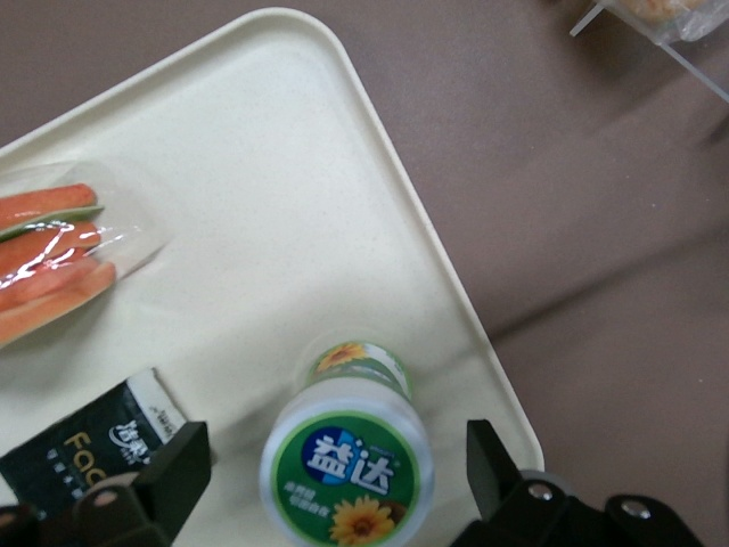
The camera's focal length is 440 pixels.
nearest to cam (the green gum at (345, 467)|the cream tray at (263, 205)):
the green gum
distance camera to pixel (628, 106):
0.20 m
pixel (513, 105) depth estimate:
0.21 m
